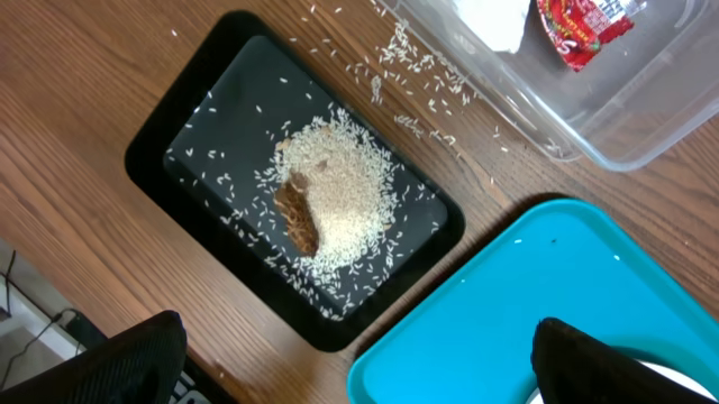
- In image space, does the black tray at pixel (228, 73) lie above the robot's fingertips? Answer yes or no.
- yes
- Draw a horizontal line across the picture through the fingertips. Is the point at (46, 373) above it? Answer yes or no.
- no
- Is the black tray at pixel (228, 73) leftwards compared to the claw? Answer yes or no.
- yes
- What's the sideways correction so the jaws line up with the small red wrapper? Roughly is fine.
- 17 centimetres right
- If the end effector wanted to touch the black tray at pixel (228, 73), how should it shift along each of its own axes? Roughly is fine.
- 12 centimetres left, then 3 centimetres up, then 28 centimetres forward
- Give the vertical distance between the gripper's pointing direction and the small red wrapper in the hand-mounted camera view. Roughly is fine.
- 7 centimetres up
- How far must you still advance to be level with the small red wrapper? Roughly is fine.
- 24 centimetres
